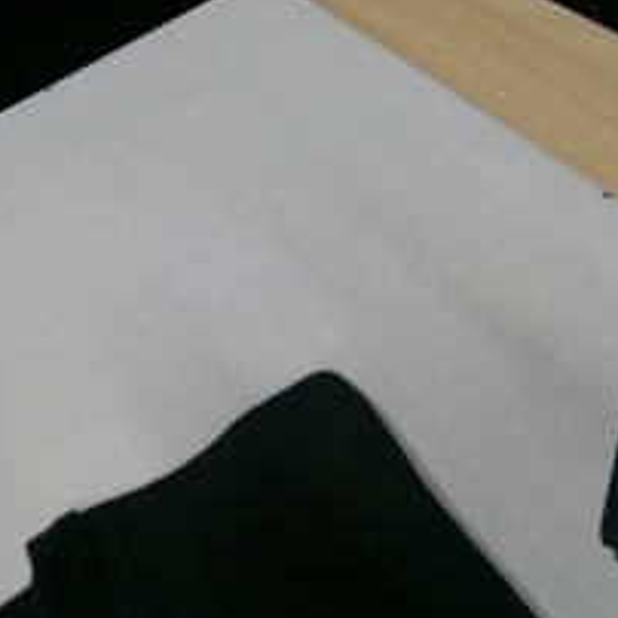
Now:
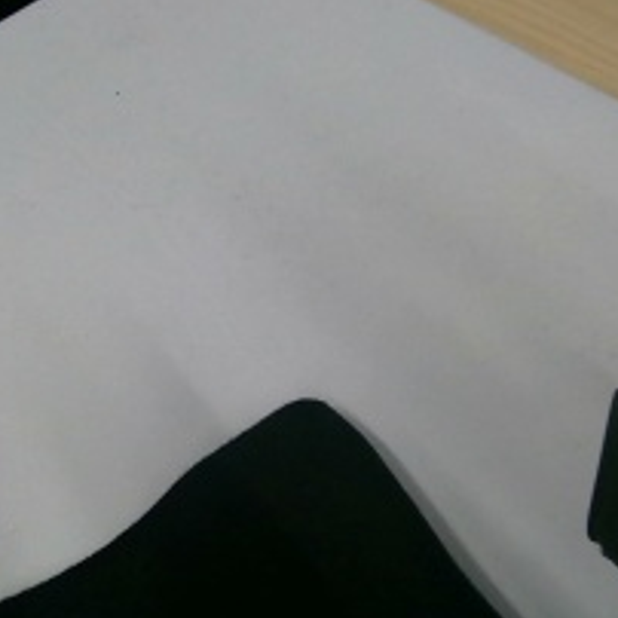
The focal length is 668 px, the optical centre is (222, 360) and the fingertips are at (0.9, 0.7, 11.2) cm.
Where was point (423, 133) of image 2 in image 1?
[419, 181]
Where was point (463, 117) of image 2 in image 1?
[449, 171]
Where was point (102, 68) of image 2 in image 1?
[168, 114]
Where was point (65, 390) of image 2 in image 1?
[136, 358]
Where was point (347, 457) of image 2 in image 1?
[361, 423]
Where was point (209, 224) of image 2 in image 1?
[252, 242]
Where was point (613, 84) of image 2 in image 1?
[569, 148]
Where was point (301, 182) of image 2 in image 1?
[324, 213]
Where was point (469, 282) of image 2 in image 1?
[449, 295]
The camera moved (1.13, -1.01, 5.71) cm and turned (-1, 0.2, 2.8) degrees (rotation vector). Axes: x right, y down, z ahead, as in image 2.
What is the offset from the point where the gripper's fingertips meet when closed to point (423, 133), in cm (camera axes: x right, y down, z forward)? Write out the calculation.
Match in image 1: (419, 181)
Lens distortion: small
Without the rotation = (419, 181) rotated by (1, -0.2, -2.8) degrees = (408, 159)
Shift in y = 159 - 133 = 26 px
Pixels from centre = 159 - 360 = -201 px
Depth = (focal length * move down - pixels from centre * move ahead) / shift = (668 * (-1.01) - (-201) * 5.71) / 26 = (-674.68 - (-1147.71)) / 26 = 473.03 / 26 = 18.2 cm
Right of the camera = (x - centre x) * depth / focal length = (423 - 222) * 18.2 / 668 = 5.5 cm
Down from the camera = (y - centre y) * depth / focal length = (133 - 360) * 18.2 / 668 = -6.2 cm
From the fingertips = (right, down, depth) - fingertips = (5.5, -6.2, 18.2) - (0.9, 0.7, 11.2) = (4.6, -6.9, 7.0) cm
Between the fingers? no
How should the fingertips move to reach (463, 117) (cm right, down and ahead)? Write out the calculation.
Match in image 1: (449, 171)
Lens distortion: small
Without the rotation = (449, 171) rotated by (1, -0.2, -2.8) degrees = (438, 148)
Shift in y = 148 - 117 = 31 px
Pixels from centre = 148 - 360 = -212 px
Depth = (focal length * move down - pixels from centre * move ahead) / shift = (668 * (-1.01) - (-212) * 5.71) / 31 = (-674.68 - (-1210.52)) / 31 = 535.84 / 31 = 17.3 cm
Right of the camera = (x - centre x) * depth / focal length = (463 - 222) * 17.3 / 668 = 6.2 cm
Down from the camera = (y - centre y) * depth / focal length = (117 - 360) * 17.3 / 668 = -6.3 cm
From the fingertips = (right, down, depth) - fingertips = (6.2, -6.3, 17.3) - (0.9, 0.7, 11.2) = (5.3, -7.0, 6.1) cm
Between the fingers? no
